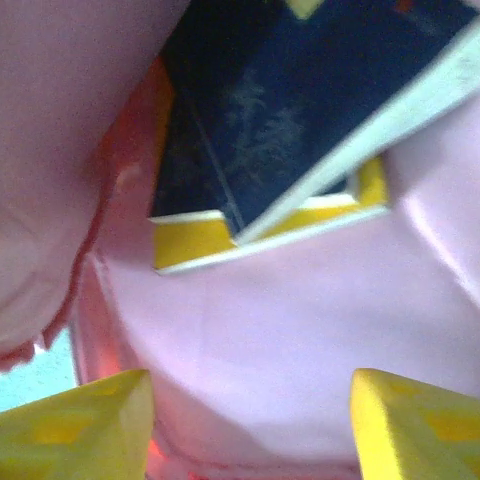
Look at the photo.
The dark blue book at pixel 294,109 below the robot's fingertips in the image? No
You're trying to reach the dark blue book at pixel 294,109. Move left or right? Right
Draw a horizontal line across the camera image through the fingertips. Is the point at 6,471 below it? Yes
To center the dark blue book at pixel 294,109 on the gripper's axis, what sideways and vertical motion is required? Right: 0.021 m, up: 0.047 m
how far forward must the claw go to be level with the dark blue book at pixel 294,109 ~0.127 m
